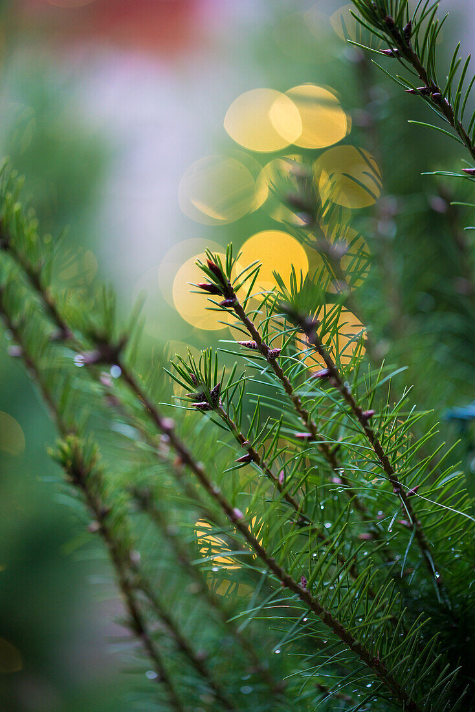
The fir branch at pixel (370, 437) lies at roughly 28 centimeters from the camera.
